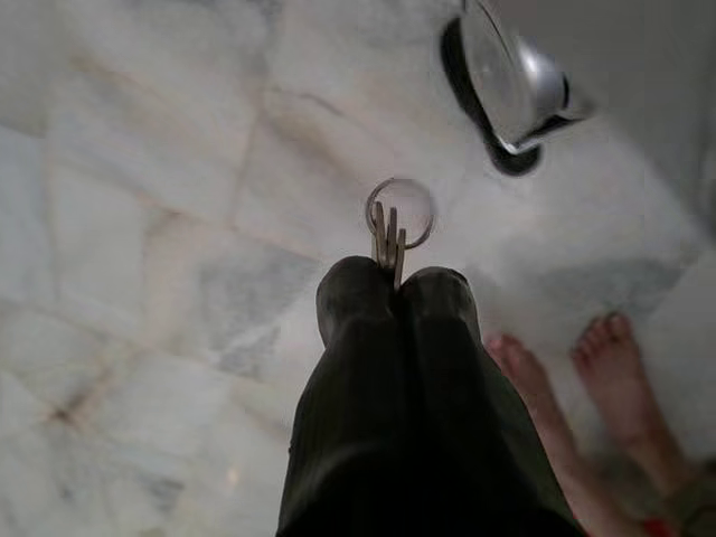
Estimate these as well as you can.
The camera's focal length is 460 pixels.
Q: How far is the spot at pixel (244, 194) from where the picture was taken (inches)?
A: 25.2 in
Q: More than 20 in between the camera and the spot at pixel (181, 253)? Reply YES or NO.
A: YES
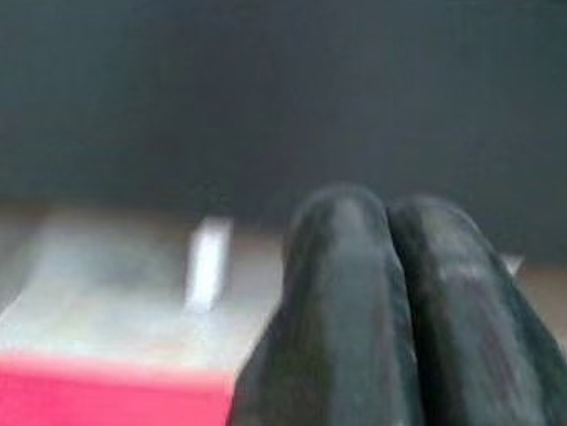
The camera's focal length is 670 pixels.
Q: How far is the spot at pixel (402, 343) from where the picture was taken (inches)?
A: 2.4 in
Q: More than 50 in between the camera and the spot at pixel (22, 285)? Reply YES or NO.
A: NO
